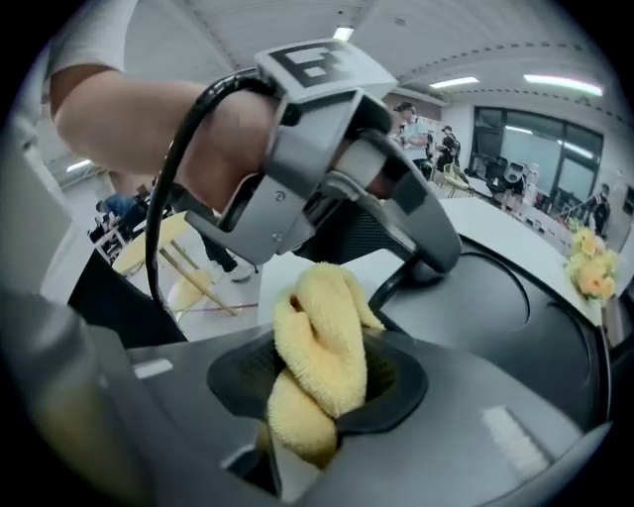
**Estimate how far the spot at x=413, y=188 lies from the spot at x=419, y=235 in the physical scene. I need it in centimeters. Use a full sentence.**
The spot at x=413, y=188 lies at a distance from the spot at x=419, y=235 of about 3.4 centimeters.

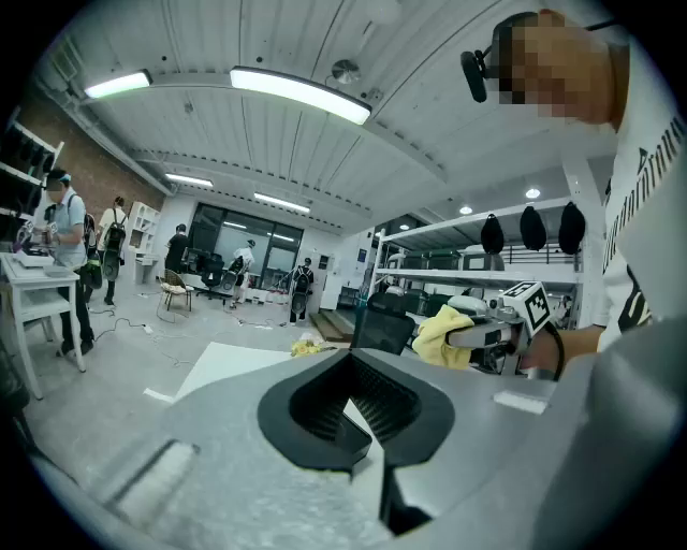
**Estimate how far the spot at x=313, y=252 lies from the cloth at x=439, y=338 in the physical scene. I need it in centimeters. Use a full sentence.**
The spot at x=313, y=252 lies at a distance from the cloth at x=439, y=338 of about 474.0 centimeters.

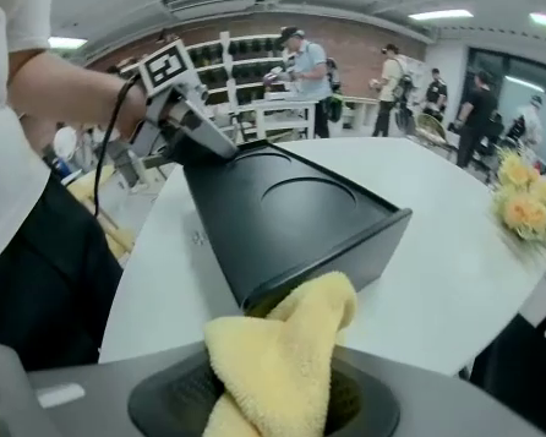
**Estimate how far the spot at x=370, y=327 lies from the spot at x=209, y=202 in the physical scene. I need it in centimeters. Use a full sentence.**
The spot at x=370, y=327 lies at a distance from the spot at x=209, y=202 of about 19.8 centimeters.

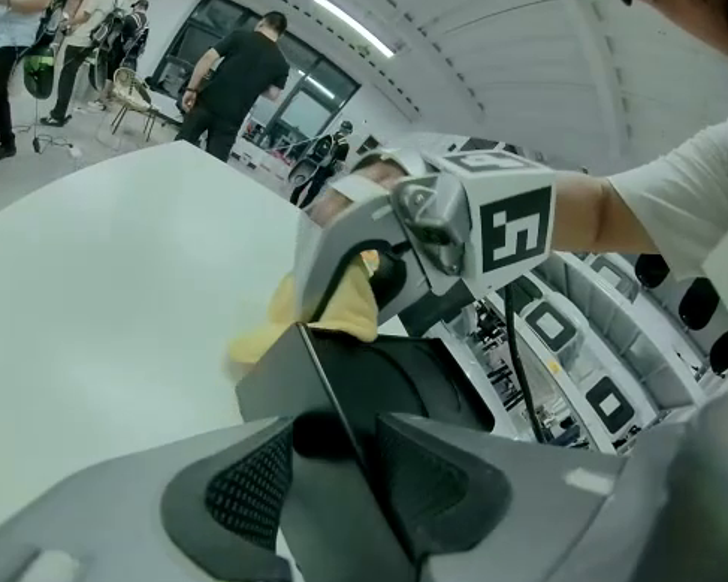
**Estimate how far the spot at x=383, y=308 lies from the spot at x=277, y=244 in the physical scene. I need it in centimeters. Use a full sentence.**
The spot at x=383, y=308 lies at a distance from the spot at x=277, y=244 of about 32.2 centimeters.

